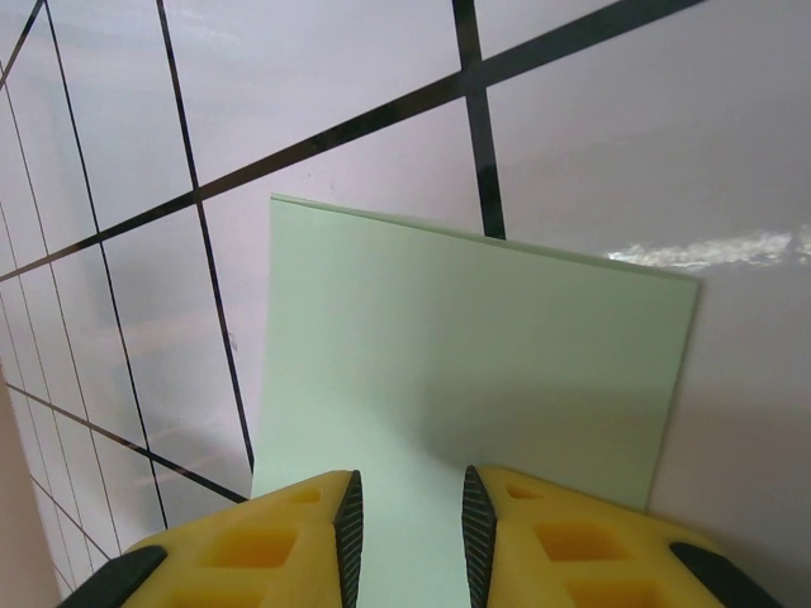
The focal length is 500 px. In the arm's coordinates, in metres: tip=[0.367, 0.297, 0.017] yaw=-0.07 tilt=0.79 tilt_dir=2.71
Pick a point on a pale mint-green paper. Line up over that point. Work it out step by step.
Pale mint-green paper: at (432, 351)
Going straight down, the gripper lands at: (445, 475)
Gap right in the image ≈ -0.003 m
Gap up in the image ≈ 0.026 m
Image right, in the arm's axes = (cos(yaw), sin(yaw)) = (cos(-0.07), sin(-0.07)) = (0.998, -0.070)
Image up, in the arm's axes = (-sin(yaw), cos(yaw)) = (0.070, 0.998)
Move = gap right × image right + gap up × image up = -0.003 × (0.998, -0.070) + 0.026 × (0.070, 0.998) = (-0.001, 0.026) m
Goal = tip + move = (0.367, 0.297) + (-0.001, 0.026) = (0.366, 0.323) m
Length of the move = √((-0.001)² + 0.026²) = 0.026 m
Already lined up (within 0.02 m)? 0.026 ≥ 0.02, so no
